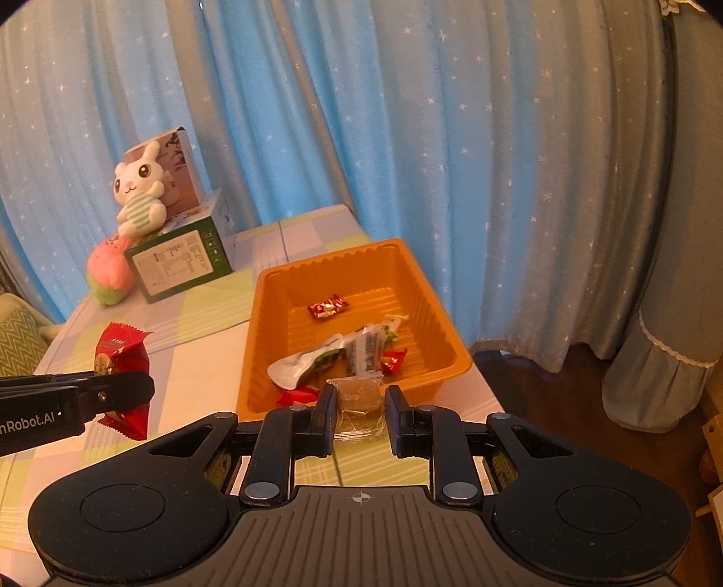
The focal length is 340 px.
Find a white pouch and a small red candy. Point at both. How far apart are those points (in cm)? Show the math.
White pouch: pixel (303, 366), depth: about 35.5 cm
Small red candy: pixel (328, 306), depth: about 47.4 cm
Gap in the image plane: about 6.8 cm
Depth gap = 47.4 - 35.5 = 11.9 cm
Distance = sqrt(gap in the image plane^2 + depth gap^2) = sqrt(6.8^2 + 11.9^2) = 13.7 cm
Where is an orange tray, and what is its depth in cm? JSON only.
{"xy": [434, 312], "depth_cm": 34.8}
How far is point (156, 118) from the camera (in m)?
0.713
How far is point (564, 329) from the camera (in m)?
1.065
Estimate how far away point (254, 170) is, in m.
0.835
